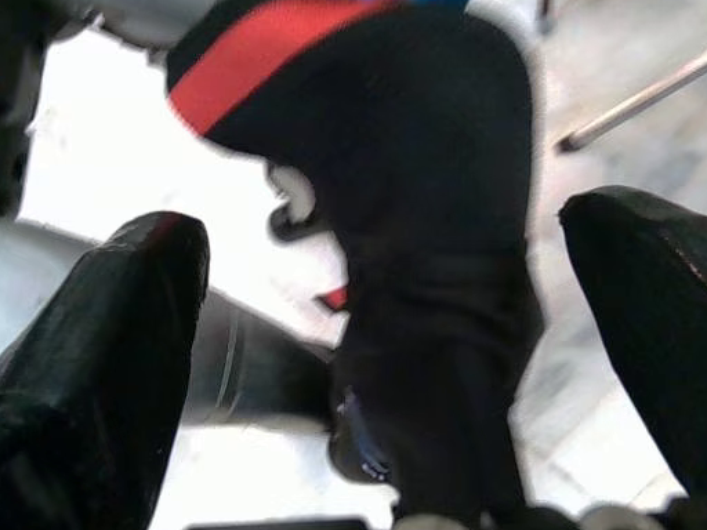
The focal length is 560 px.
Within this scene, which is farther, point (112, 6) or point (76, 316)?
point (112, 6)

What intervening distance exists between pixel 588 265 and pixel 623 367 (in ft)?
0.06

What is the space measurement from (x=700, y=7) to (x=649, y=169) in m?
0.29

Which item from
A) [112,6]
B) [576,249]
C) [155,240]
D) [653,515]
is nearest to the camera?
[653,515]

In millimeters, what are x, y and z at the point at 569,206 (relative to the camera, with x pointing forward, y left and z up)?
(105, -41, 11)

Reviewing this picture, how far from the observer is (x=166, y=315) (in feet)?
0.26

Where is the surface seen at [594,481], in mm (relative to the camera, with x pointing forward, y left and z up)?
(753, -327, -292)

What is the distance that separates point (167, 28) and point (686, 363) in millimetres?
300

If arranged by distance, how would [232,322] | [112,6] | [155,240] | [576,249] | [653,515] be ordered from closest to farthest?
[653,515] → [155,240] → [576,249] → [112,6] → [232,322]

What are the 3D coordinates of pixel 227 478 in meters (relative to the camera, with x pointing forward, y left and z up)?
(0.818, 0.185, -0.311)

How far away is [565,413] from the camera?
78.6 centimetres

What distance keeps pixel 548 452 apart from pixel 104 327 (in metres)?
0.81

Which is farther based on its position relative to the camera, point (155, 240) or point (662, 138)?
point (662, 138)

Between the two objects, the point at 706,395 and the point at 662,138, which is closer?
the point at 706,395

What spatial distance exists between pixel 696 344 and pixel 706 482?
18 mm

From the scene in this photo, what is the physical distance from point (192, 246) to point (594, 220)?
68mm

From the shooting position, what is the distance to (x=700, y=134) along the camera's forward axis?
0.85 meters

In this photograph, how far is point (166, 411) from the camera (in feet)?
0.26

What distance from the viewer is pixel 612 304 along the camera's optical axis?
0.09 m

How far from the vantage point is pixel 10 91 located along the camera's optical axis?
28.2cm

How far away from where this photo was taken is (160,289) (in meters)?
0.08

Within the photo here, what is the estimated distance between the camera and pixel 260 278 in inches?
34.55

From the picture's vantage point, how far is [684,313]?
0.07m
